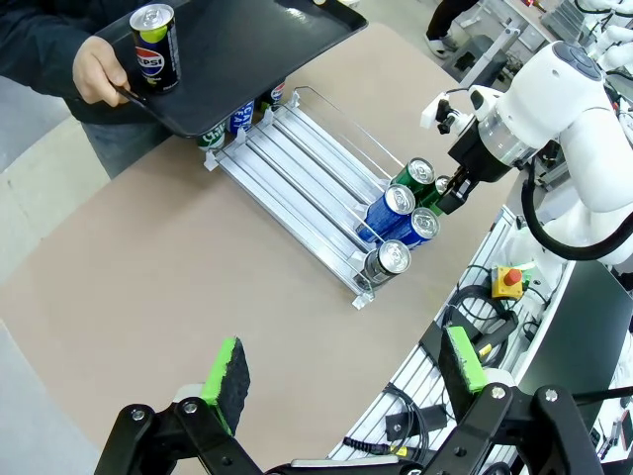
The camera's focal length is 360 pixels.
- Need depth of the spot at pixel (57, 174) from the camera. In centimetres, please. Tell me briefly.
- The spot at pixel (57, 174) is at a depth of 136.9 cm.
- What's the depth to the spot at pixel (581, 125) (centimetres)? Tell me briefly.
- The camera sees the spot at pixel (581, 125) at a depth of 32.8 cm.
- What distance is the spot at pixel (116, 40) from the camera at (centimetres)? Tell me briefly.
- The spot at pixel (116, 40) appears at a camera distance of 43.5 cm.
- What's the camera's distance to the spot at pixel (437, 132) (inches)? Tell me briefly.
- From the lens, the spot at pixel (437, 132) is about 31.9 in away.
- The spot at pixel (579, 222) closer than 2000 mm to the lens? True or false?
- true
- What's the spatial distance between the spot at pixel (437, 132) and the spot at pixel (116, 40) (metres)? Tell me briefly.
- Straight-line distance, the spot at pixel (437, 132) to the spot at pixel (116, 40): 0.716 m.
